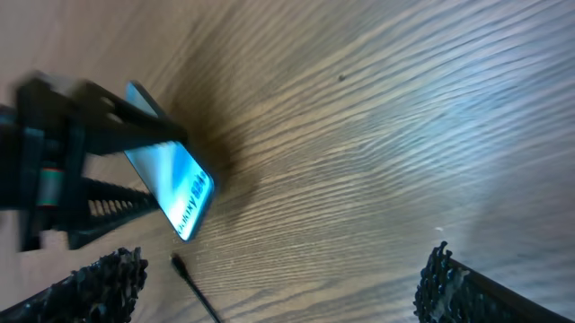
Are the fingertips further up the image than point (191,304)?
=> yes
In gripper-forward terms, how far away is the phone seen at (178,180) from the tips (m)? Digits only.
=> 0.147
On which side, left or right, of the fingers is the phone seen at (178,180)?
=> left
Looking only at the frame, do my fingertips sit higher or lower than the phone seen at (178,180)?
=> lower
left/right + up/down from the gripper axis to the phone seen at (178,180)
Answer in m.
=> 0.092 left, then 0.048 down
